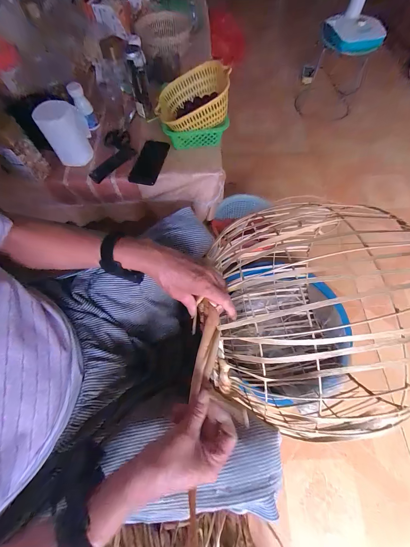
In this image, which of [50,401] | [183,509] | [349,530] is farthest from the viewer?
[349,530]

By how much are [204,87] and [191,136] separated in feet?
0.563

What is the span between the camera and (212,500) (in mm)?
310

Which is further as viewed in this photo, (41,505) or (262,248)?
(262,248)

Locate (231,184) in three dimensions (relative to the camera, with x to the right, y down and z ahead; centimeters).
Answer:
(14.3, -47.4, 117.5)

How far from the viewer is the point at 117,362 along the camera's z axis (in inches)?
15.76

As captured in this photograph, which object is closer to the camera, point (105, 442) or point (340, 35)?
point (105, 442)

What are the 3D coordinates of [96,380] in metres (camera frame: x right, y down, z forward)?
(-0.182, 0.178, 0.370)

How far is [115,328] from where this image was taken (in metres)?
0.434

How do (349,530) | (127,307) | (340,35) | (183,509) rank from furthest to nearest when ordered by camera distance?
(340,35)
(349,530)
(127,307)
(183,509)

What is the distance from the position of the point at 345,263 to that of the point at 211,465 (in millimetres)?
690

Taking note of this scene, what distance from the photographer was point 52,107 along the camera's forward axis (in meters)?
0.531

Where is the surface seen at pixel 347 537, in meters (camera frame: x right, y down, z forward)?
(0.409, 0.759, 0.636)

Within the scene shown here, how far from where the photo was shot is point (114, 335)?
0.431 meters

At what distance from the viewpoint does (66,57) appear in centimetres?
84.0

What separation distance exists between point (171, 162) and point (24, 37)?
87.4 centimetres

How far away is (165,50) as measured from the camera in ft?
2.511

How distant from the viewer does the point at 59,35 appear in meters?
0.832

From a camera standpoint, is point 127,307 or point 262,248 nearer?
point 127,307

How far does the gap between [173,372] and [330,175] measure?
1.078 meters

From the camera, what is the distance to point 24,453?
24.9cm

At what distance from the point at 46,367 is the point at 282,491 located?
80.5 centimetres

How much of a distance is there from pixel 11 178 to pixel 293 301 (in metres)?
0.960
